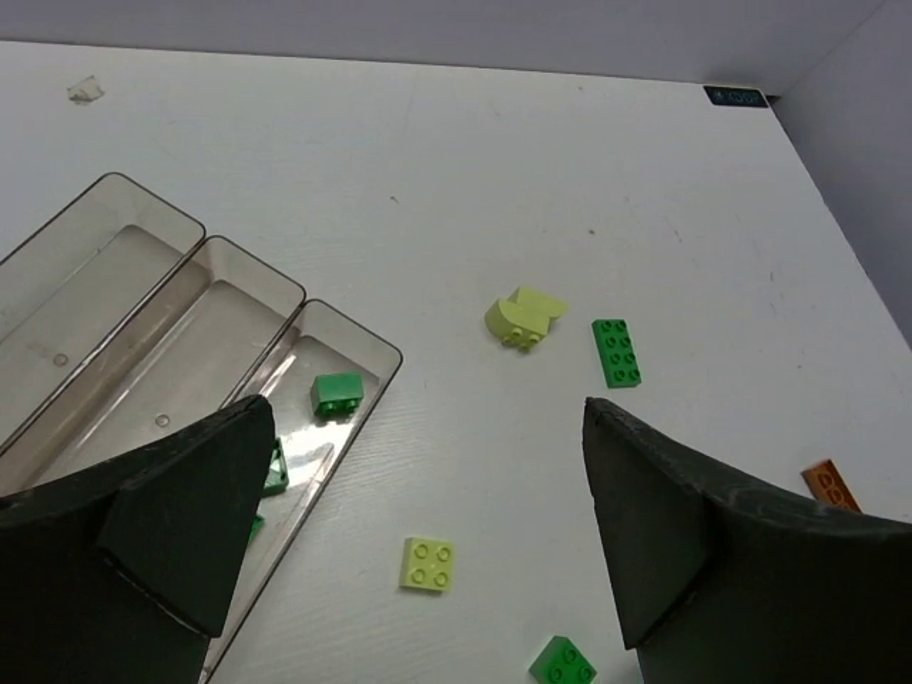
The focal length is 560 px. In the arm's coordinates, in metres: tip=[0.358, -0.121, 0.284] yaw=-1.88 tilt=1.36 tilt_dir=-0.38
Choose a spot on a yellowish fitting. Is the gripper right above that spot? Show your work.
Yellowish fitting: pixel (533, 299)
Going straight down, the gripper lands at: (309, 541)
Gap right in the picture: about 0.160 m
Gap up in the picture: about 0.198 m
Picture right, in the arm's axes = (cos(yaw), sin(yaw)) = (cos(-1.88), sin(-1.88)) = (-0.304, -0.953)
Picture up, in the arm's axes = (-sin(yaw), cos(yaw)) = (0.953, -0.304)
Move = gap right * picture right + gap up * picture up = 0.160 * (-0.304, -0.953) + 0.198 * (0.953, -0.304) = (0.140, -0.213) m
Target = tip + move = (0.358, -0.121) + (0.140, -0.213) = (0.498, -0.334) m
Length of the move = sqrt(0.140^2 + (-0.213)^2) = 0.255 m
Lined up (within 0.02 m)? 0.255 >= 0.02, so no
